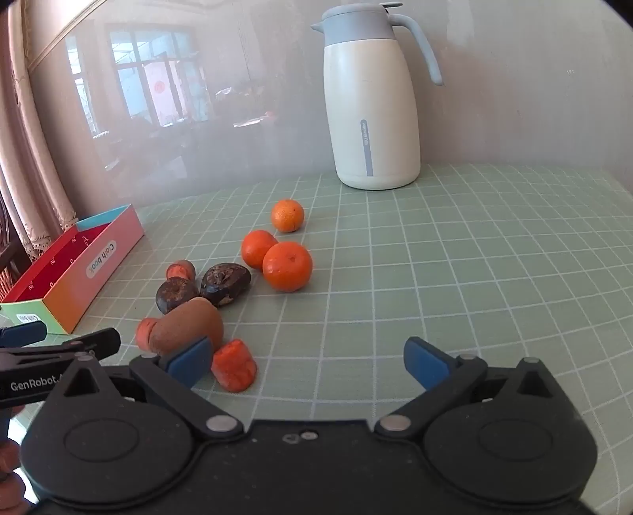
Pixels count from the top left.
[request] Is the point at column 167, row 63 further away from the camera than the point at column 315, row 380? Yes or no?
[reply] yes
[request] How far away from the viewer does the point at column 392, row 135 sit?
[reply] I'd estimate 0.347 m.
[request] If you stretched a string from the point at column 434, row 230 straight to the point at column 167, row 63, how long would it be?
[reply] I'd say 0.562 m.
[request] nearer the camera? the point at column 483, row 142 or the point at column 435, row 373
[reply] The point at column 435, row 373.
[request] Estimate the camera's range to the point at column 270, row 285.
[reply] I'd say 0.275 m.
